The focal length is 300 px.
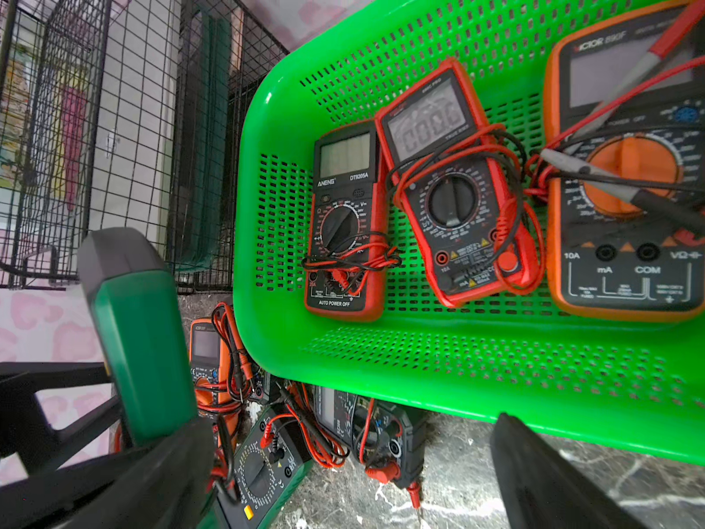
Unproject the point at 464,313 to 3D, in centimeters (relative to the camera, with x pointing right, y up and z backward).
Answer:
(9.7, -4.0, -25.9)

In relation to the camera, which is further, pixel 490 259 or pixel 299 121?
pixel 299 121

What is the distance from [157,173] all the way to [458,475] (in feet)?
1.14

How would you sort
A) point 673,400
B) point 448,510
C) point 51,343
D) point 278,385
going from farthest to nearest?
point 51,343 > point 278,385 > point 448,510 > point 673,400

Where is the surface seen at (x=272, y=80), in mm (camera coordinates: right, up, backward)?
(-77, 164, -284)

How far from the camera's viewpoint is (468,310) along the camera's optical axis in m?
0.26

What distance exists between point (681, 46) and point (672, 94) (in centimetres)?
2.4

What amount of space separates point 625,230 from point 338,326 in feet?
0.77

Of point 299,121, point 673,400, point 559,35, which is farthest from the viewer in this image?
point 299,121

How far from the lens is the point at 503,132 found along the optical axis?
212 mm

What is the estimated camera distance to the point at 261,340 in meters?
0.27

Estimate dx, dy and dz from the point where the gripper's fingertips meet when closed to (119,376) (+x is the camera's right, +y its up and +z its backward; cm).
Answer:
(-8.5, 1.2, -1.3)

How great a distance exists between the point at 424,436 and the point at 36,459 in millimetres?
230

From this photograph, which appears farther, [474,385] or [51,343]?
[51,343]

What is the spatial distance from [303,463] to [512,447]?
0.29m

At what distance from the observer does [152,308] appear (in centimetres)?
10.9

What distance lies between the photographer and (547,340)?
0.712ft

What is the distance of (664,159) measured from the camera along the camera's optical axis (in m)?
0.17

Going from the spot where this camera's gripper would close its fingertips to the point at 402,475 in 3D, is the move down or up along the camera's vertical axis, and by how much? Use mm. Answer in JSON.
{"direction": "down", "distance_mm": 105}

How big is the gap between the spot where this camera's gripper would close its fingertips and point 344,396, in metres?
0.19

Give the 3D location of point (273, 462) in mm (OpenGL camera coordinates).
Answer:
(-85, -199, -319)

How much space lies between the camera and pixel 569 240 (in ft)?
0.63

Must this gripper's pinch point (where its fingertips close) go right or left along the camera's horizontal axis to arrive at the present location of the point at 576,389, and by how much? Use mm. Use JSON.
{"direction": "right", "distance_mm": 116}

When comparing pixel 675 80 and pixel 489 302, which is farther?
pixel 489 302

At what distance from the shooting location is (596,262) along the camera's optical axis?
18.6 cm

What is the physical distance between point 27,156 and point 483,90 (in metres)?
0.49

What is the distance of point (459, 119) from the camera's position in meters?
0.23
